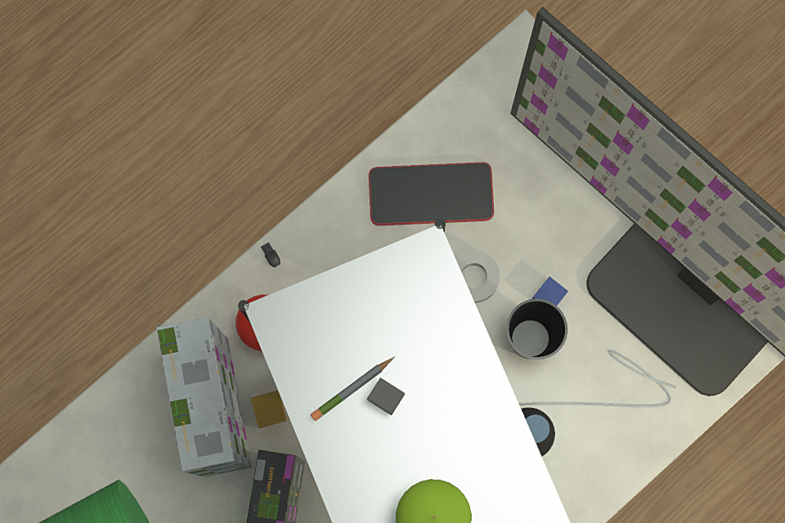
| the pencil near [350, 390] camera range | 1.38 m |
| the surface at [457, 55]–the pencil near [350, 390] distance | 1.53 m |
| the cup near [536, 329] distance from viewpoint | 1.94 m |
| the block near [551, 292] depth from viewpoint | 1.93 m |
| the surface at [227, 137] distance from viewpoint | 2.81 m |
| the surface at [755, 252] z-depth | 1.59 m |
